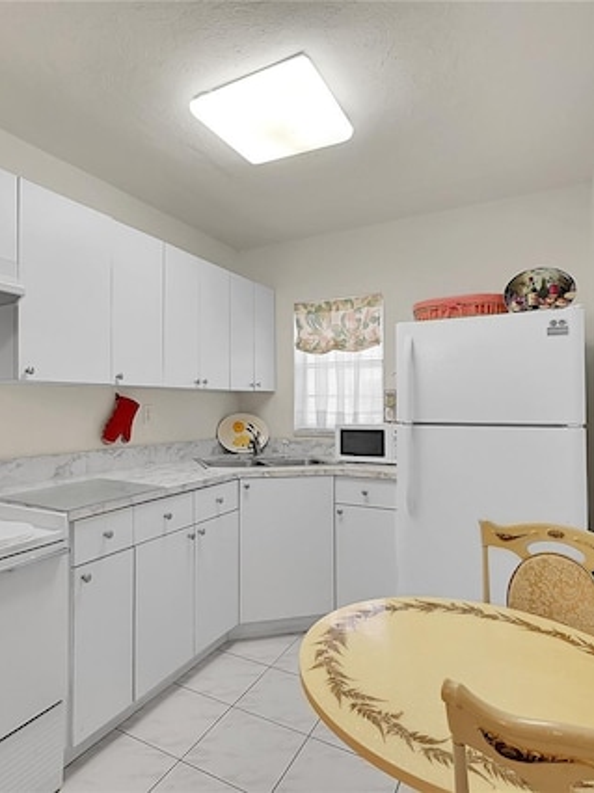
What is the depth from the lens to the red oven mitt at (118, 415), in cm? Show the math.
Opposite edges: (126, 395), (109, 444)
Physical size parallel to the image plane ≈ 29.0 cm
Size in pixels = √((126 - 109)² + (444 - 395)²) = 52 px
Focal length ≈ 500 px
Depth = focal length · physical size / size in pixels = 500 · 29.0 / 52 = 278.8 cm
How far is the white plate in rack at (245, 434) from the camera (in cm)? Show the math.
Opposite edges: (216, 433), (269, 433)
Physical size parallel to the image plane ≈ 38.9 cm
Size in pixels = 269 - 216 = 53 px
Depth = focal length · physical size / size in pixels = 500 · 38.9 / 53 = 367.0 cm
